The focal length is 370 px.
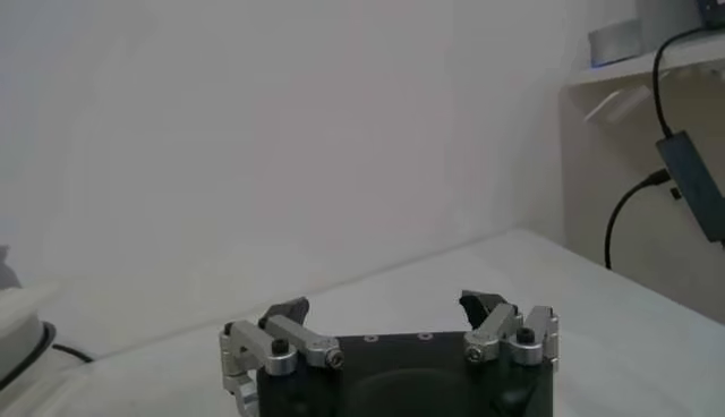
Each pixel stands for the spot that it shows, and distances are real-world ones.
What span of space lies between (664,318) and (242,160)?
504mm

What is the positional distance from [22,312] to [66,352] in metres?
0.481

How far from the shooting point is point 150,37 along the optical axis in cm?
47.6

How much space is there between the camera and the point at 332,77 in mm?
502

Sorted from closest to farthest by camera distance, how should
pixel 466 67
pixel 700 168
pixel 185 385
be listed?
pixel 700 168 < pixel 185 385 < pixel 466 67

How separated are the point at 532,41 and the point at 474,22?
0.087 m

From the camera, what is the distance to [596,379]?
277 mm

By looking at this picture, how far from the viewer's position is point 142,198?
1.753ft

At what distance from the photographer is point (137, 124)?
504mm

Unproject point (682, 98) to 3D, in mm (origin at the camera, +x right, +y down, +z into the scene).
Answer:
(414, -153, 482)

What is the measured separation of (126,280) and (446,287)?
1.550 feet

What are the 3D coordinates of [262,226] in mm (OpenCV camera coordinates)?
(-153, 15, 552)

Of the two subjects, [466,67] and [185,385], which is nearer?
[185,385]

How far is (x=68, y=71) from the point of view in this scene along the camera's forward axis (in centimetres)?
48.2

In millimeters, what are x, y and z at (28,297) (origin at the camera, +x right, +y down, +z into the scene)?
(-204, 50, 224)

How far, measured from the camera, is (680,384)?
254mm

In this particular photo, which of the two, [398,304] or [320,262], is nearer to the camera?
[398,304]

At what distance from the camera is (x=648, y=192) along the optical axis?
554 millimetres

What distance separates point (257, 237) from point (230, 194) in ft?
0.243

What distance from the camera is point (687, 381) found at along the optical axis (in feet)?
0.836

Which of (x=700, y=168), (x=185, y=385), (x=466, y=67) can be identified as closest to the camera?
(x=700, y=168)

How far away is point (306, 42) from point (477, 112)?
0.253m

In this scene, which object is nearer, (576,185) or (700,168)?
(700,168)
